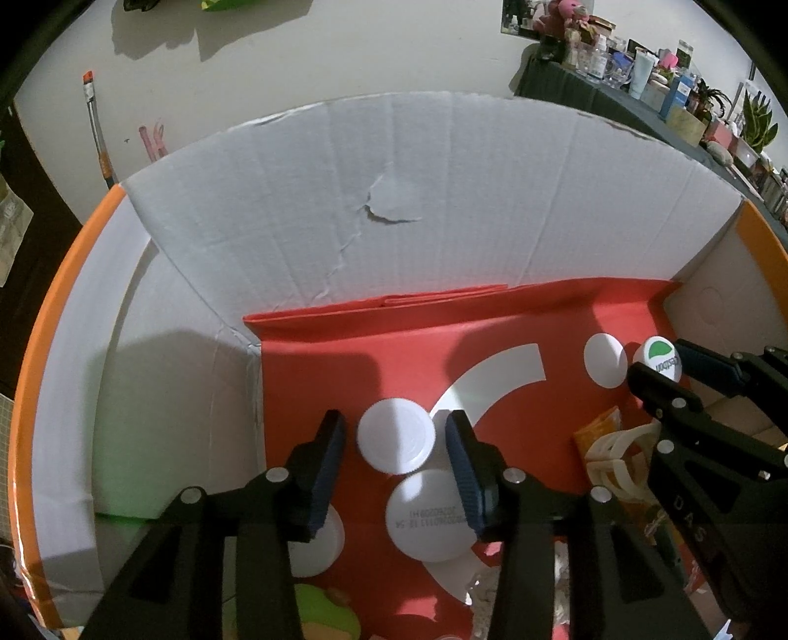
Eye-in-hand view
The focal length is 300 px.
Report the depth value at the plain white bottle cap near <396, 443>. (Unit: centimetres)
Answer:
Close to 10.8 centimetres.
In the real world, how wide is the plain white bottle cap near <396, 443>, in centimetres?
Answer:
Around 3.0 centimetres across.
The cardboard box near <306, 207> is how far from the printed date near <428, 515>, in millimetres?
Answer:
110 millimetres or so.
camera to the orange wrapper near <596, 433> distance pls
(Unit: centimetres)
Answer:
Around 11.3 centimetres.
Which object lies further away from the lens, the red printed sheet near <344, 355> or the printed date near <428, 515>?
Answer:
The red printed sheet, I'd say.
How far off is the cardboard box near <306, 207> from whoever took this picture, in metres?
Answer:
Roughly 0.077 metres.
